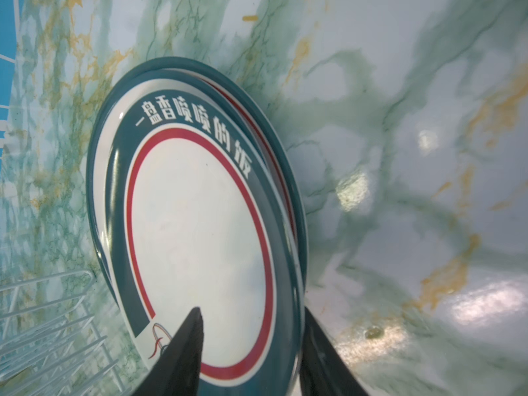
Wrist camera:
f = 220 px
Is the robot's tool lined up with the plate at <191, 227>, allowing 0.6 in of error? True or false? False
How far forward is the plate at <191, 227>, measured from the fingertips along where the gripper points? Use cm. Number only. 5.5
